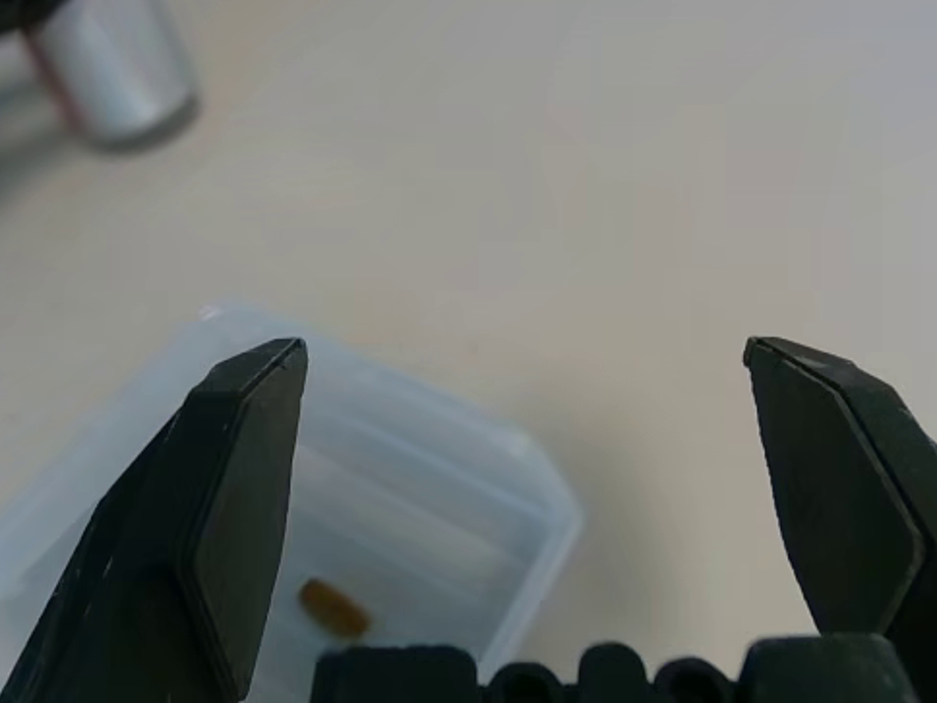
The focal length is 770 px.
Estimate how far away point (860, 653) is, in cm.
6.2
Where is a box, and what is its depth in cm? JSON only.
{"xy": [438, 477], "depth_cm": 21.0}
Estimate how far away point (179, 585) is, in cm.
7.5
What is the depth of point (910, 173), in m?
0.26
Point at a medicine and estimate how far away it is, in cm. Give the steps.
Pixel: (324, 607)
Edges: (303, 588), (363, 634)
Span in the image = √((363 − 303)² + (634 − 588)²) = 76 px
Actual span ≈ 2.0 cm
Distance = focal length × actual span / span in the image = 770 × 2.0 / 76 = 20.3 cm
